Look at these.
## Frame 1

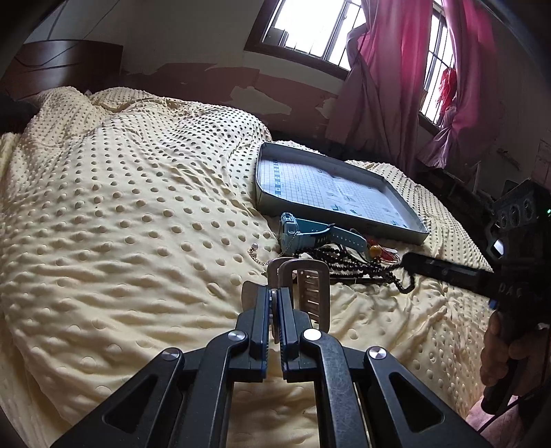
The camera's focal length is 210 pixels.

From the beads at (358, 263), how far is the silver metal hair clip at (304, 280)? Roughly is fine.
approx. 0.14 metres
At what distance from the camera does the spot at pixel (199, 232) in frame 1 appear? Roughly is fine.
approx. 0.19 metres
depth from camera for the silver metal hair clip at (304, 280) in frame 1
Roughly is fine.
approx. 0.14 metres
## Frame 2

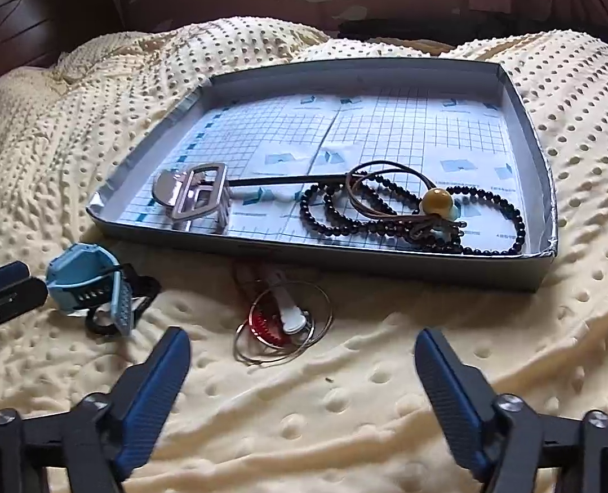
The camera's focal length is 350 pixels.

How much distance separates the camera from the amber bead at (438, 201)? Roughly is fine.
approx. 0.18 metres
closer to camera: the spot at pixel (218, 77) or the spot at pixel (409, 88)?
the spot at pixel (409, 88)
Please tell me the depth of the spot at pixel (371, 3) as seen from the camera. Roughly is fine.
approx. 0.92 metres
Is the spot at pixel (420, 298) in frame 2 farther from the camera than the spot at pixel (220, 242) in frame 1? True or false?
false
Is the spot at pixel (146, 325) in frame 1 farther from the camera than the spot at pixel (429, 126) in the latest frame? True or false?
false
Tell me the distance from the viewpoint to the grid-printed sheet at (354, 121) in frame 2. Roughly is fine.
approx. 0.30 metres
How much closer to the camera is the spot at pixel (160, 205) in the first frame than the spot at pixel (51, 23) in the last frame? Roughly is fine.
0.71 metres
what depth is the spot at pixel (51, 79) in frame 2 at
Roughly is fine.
approx. 0.69 metres
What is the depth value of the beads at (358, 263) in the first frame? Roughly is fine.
approx. 0.25 metres
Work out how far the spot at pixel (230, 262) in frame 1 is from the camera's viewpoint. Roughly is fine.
approx. 0.18 metres
